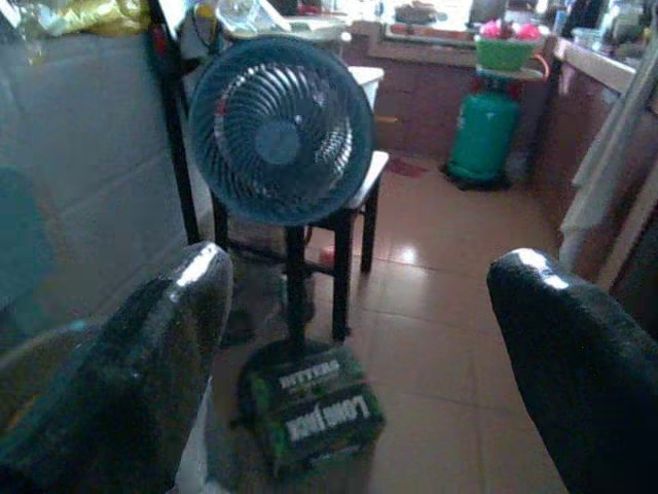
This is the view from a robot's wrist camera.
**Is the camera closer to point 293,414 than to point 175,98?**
yes

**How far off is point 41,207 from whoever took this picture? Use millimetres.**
649

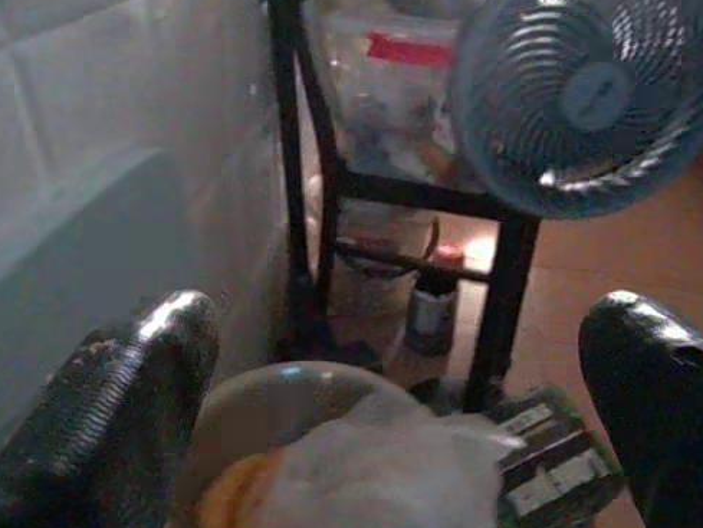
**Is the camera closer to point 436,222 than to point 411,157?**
no

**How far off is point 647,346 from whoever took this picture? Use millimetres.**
80

